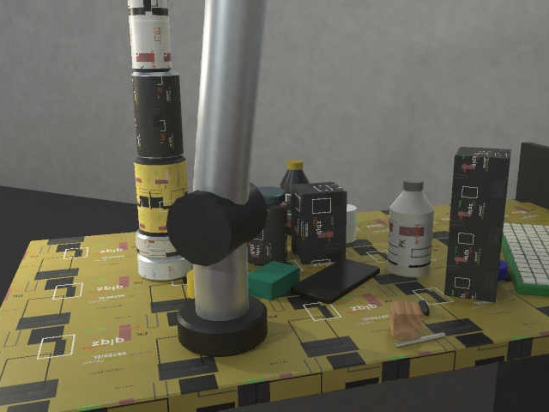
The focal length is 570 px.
(1) distance camera pixel 544,398
Solution: 1257 millimetres, roughly.
(2) The box at pixel 318,222 is how far from the camera?
Solution: The camera is 899 millimetres from the box at pixel 318,222.
(3) Say the depth of the phone at pixel 334,281.
Solution: It's 826 millimetres away.
